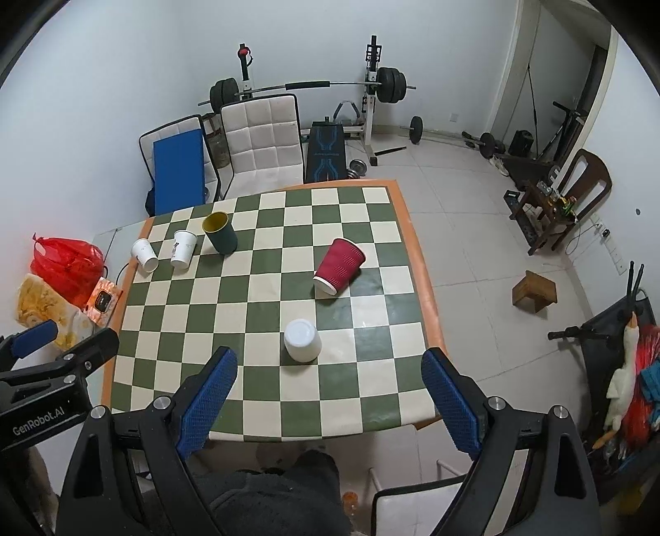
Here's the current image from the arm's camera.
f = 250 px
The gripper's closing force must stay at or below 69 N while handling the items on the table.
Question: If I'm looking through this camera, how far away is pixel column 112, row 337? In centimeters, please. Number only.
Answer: 11.4

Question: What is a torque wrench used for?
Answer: Tightening fasteners to a set torque

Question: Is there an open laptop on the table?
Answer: No, there isn't.

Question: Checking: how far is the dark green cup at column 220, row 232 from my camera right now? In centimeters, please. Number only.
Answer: 55.6

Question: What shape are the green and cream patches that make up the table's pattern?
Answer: Square

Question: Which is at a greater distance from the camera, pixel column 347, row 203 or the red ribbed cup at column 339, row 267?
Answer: pixel column 347, row 203

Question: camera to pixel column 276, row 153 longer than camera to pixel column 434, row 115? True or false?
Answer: false

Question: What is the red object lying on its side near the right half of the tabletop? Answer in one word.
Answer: Cup

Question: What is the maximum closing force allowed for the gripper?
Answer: The maximum closing force allowed is 69 N.

